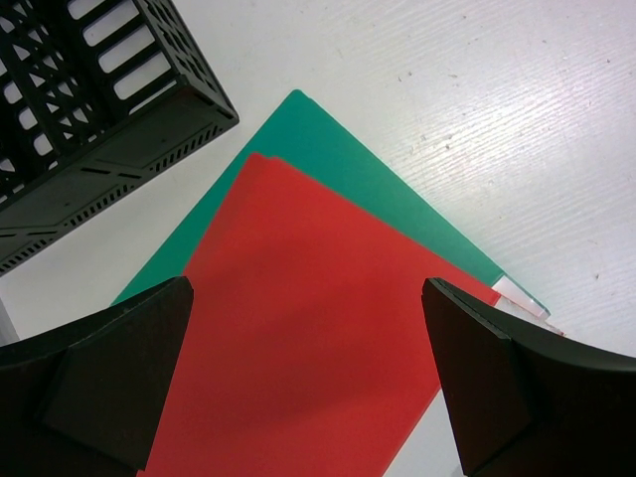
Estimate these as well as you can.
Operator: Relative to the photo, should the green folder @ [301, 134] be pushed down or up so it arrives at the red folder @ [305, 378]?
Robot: down
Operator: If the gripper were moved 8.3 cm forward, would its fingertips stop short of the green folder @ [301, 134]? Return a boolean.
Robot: true
